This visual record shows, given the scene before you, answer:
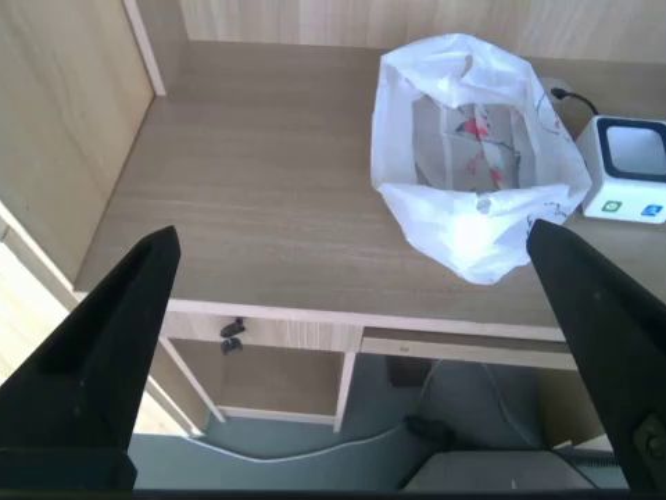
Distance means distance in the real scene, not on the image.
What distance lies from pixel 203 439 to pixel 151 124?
2.518ft

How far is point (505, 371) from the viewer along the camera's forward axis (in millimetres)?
1205

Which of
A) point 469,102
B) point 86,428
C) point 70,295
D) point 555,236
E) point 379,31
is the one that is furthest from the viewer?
point 379,31

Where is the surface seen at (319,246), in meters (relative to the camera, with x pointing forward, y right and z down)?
(0.529, -0.015, -0.003)

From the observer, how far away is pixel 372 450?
1.082 metres

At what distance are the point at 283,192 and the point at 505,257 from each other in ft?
0.876

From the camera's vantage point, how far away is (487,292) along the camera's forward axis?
50.7 centimetres

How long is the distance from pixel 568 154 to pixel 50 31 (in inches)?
21.94

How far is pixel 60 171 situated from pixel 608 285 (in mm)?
488

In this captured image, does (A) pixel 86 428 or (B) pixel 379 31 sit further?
(B) pixel 379 31

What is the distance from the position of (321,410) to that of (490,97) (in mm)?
740

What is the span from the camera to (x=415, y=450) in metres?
1.086

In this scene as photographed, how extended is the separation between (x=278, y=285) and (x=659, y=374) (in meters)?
0.429

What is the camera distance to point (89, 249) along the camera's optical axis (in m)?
0.511

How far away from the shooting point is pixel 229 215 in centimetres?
54.8

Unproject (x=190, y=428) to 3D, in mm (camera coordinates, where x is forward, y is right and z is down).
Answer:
(1014, -319, 401)

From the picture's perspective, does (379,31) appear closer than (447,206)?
No

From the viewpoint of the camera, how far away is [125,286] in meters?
0.098

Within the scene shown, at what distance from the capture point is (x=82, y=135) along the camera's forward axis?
486 mm

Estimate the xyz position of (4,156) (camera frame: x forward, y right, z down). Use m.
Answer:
(0.371, -0.273, -0.078)

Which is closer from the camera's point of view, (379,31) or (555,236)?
(555,236)

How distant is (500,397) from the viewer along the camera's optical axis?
1163mm

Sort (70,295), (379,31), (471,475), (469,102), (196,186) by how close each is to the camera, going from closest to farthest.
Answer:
(70,295) < (196,186) < (469,102) < (379,31) < (471,475)
